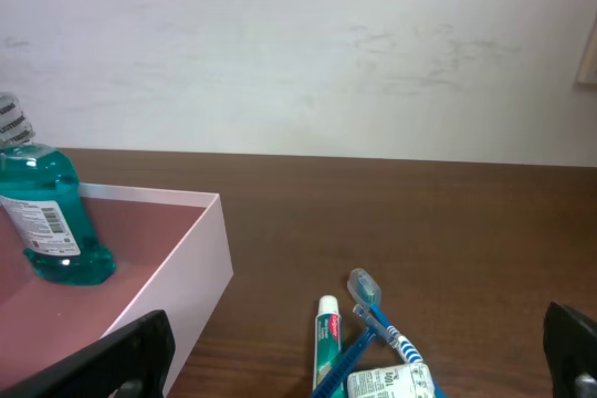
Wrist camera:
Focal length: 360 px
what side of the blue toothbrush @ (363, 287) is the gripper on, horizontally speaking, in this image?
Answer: left
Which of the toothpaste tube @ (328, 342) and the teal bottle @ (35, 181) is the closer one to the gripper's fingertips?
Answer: the toothpaste tube
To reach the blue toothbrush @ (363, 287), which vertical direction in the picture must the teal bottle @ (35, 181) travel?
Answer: down
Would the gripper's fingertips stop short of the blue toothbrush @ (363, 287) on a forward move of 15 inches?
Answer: no
